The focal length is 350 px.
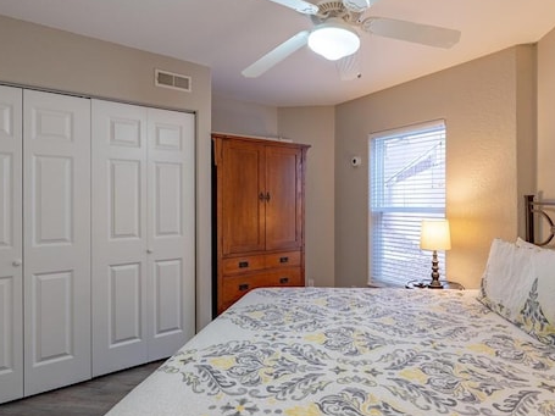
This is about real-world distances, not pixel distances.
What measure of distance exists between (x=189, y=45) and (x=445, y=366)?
2617 millimetres

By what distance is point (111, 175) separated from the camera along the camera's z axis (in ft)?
9.09

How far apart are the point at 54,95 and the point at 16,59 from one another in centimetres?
27

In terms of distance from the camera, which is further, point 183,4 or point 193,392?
point 183,4

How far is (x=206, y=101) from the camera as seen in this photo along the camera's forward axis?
10.2 feet

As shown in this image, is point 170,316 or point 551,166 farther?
point 170,316

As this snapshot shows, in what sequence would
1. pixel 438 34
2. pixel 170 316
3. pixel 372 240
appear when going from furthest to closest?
pixel 372 240, pixel 170 316, pixel 438 34

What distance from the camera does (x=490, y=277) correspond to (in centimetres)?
181

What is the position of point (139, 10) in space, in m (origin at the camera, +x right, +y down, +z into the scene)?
(-0.82, -1.20, 2.21)

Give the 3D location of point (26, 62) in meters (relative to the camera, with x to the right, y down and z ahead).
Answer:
(-1.60, -0.94, 2.44)

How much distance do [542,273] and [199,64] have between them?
284 centimetres

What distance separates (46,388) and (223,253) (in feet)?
4.83

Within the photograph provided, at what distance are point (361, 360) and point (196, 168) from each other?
2.26 meters

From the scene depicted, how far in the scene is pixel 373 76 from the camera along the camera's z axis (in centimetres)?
308

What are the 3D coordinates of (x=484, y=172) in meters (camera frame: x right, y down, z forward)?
(1.63, -0.28, 2.57)

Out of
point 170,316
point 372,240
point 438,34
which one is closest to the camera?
point 438,34

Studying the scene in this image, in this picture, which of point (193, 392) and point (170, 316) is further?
point (170, 316)

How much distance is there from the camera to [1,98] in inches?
95.2

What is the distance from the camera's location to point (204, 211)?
3090 mm

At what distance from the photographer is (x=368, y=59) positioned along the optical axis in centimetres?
271

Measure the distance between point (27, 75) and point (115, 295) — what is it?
5.30 ft

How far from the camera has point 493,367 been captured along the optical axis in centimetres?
112

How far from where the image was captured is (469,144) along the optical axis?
8.80ft
